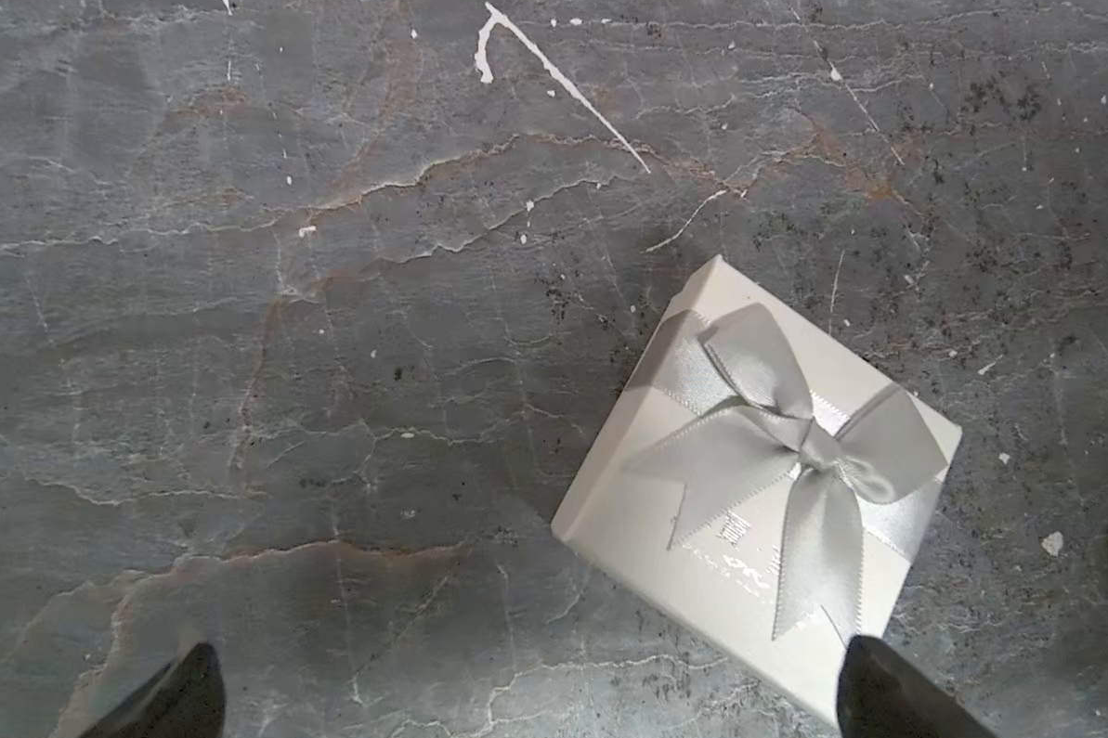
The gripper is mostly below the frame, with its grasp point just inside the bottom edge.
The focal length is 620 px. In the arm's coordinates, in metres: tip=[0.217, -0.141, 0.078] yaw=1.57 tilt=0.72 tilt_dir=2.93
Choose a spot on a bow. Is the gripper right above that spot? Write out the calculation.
Bow: pixel (753, 437)
Where the gripper would land: (484, 607)
Gap right in the image ≈ 0.058 m
Gap up in the image ≈ 0.039 m
Image right, in the arm's axes = (cos(yaw), sin(yaw)) = (cos(1.57), sin(1.57)) = (0.001, 1.000)
Image up, in the arm's axes = (-sin(yaw), cos(yaw)) = (-1.000, 0.001)
Move = gap right × image right + gap up × image up = 0.058 × (0.001, 1.000) + 0.039 × (-1.000, 0.001) = (-0.039, 0.058) m
Goal = tip + move = (0.217, -0.141) + (-0.039, 0.058) = (0.178, -0.083) m
Length of the move = √((-0.039)² + 0.058²) = 0.070 m
Lined up (within 0.02 m)? 0.070 ≥ 0.02, so no
